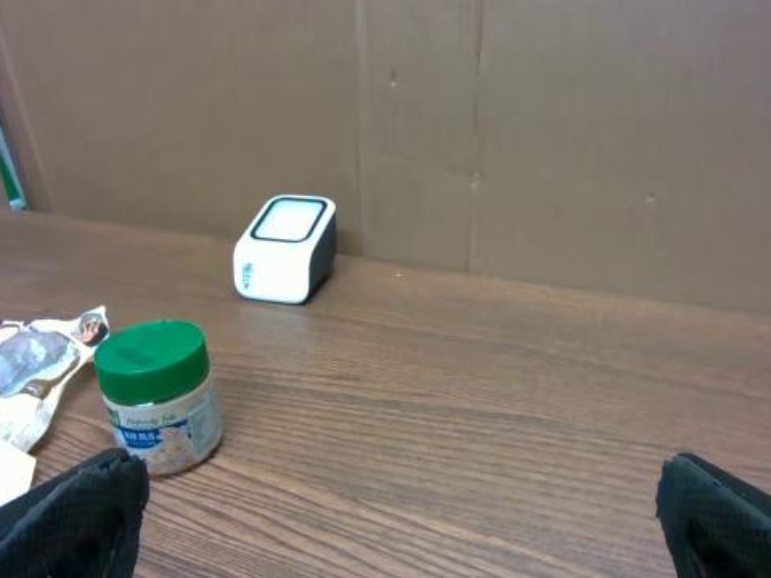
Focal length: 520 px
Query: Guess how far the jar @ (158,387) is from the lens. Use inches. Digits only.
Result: 12.2
